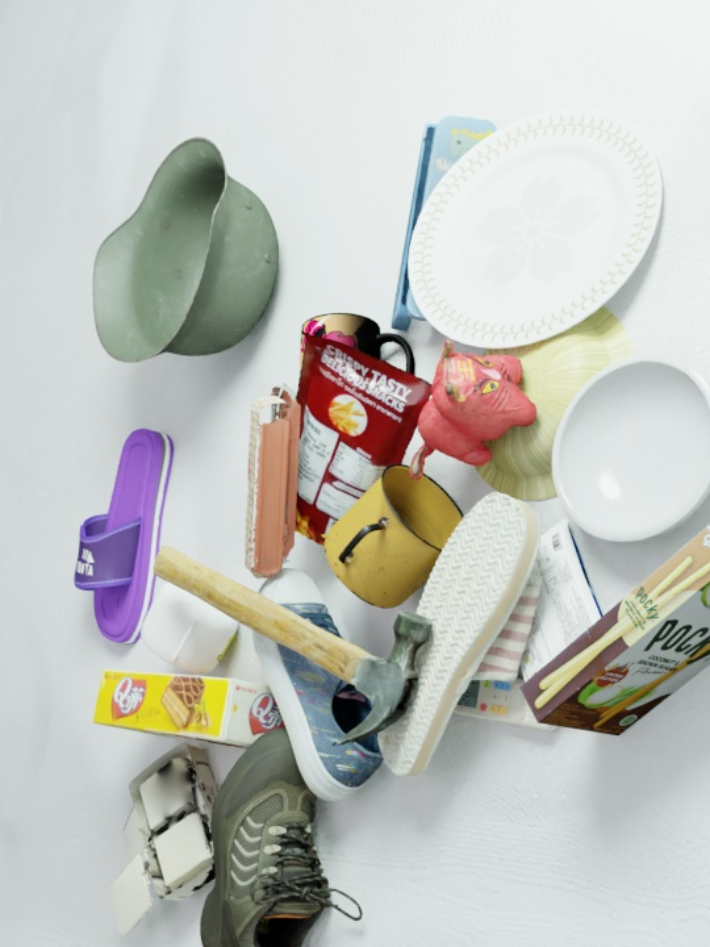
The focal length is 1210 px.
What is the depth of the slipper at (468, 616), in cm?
101.1
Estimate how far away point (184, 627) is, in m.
1.26
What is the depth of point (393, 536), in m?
1.04
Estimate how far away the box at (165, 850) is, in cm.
129.9
